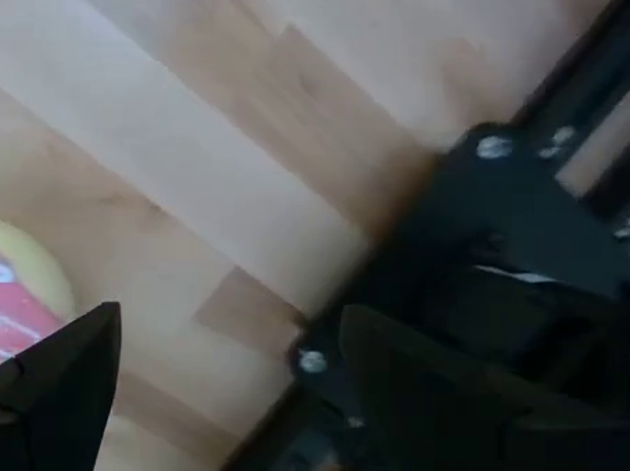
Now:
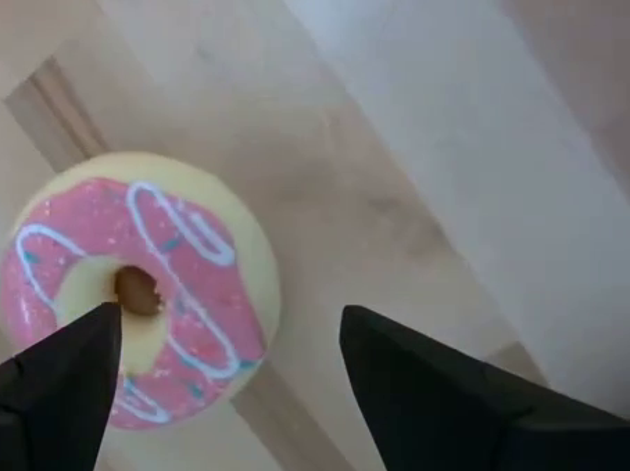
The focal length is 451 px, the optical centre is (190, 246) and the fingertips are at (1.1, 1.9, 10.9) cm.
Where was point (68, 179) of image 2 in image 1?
out of view
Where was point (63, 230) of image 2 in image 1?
out of view
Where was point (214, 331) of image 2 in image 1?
[21, 329]
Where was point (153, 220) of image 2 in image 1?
out of view
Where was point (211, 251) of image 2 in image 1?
out of view
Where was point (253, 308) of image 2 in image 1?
[41, 303]
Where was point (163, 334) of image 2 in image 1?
out of view
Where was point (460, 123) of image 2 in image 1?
[138, 129]
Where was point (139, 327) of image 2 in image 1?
out of view
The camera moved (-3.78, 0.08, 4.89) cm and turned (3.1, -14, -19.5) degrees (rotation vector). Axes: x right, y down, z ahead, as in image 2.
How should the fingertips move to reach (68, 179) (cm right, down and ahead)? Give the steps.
In image 1: out of view, so can't triangulate
Depth ≈ 12.1 cm
Right of the camera = (x - centre x) × depth / focal length = (68 - 190) × 12.1 / 451 = -3.3 cm
Down from the camera = (y - centre y) × depth / focal length = (179 - 246) × 12.1 / 451 = -1.8 cm
From the fingertips = (right, down, depth) - fingertips = (-3.3, -1.8, 12.1) - (1.1, 1.9, 10.9) = (-4.4, -3.7, 1.2) cm
Between the fingers? no
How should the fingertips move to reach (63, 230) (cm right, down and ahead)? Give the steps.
In image 1: out of view, so can't triangulate
Depth ≈ 12.2 cm
Right of the camera = (x - centre x) × depth / focal length = (63 - 190) × 12.2 / 451 = -3.4 cm
Down from the camera = (y - centre y) × depth / focal length = (230 - 246) × 12.2 / 451 = -0.4 cm
From the fingertips = (right, down, depth) - fingertips = (-3.4, -0.4, 12.2) - (1.1, 1.9, 10.9) = (-4.5, -2.3, 1.3) cm
Between the fingers? no
